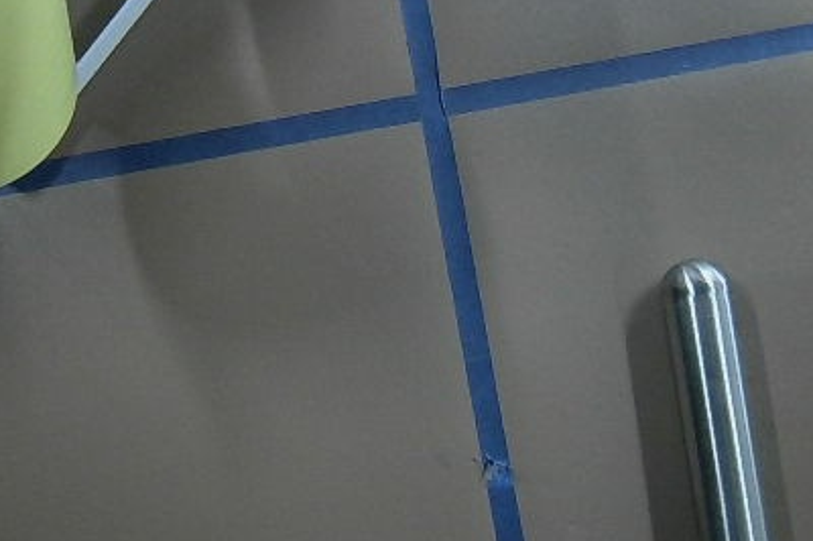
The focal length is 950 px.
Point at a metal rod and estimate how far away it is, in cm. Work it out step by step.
Pixel: (702, 322)
Edges: (706, 515), (762, 506)
Apparent size = √((762 - 706)² + (515 - 506)²) = 57 px
Physical size ≈ 1.9 cm
Distance from the camera = focal length × physical size / apparent size = 950 × 1.9 / 57 = 31.7 cm
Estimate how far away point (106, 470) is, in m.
0.338
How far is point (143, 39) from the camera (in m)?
0.337
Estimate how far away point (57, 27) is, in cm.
23.3
